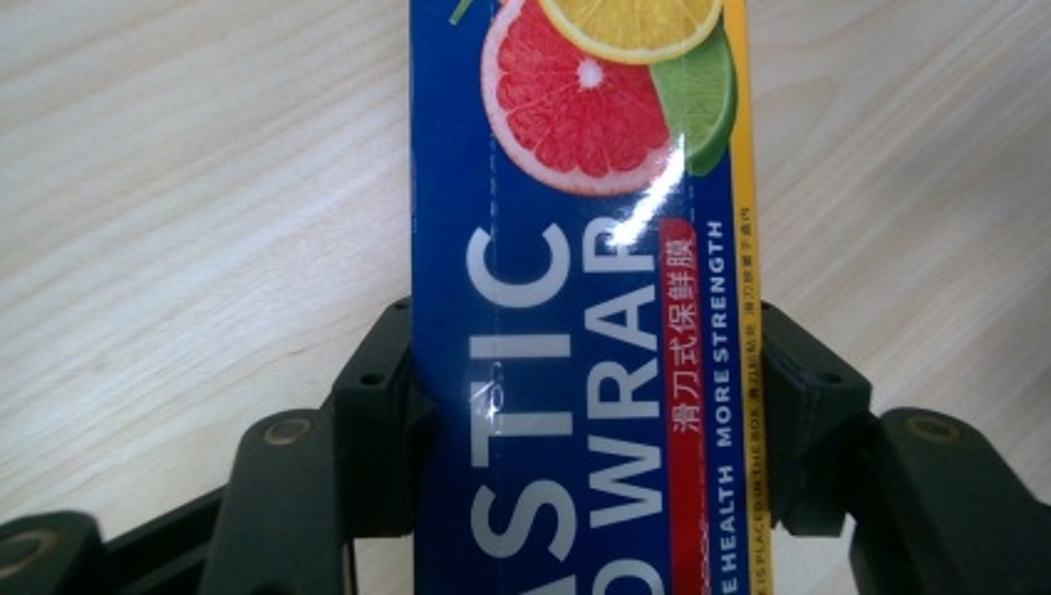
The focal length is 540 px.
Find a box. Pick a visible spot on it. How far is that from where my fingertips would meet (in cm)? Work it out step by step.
Where the fingertips would meet: pixel (571, 333), depth ≈ 11.4 cm
Box: pixel (586, 244), depth ≈ 7.2 cm
Forward = object depth - fingertip depth = 7.2 - 11.4 = -4.2 cm
Right of the fingertips ≈ -0.2 cm
Down from the fingertips ≈ -1.5 cm
Distance = √(forward² + right² + down²) = √((-4.2)² + (-0.2)² + (-1.5)²) = 4.5 cm
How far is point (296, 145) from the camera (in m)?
0.142
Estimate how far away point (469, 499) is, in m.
0.072
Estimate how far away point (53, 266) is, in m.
0.130
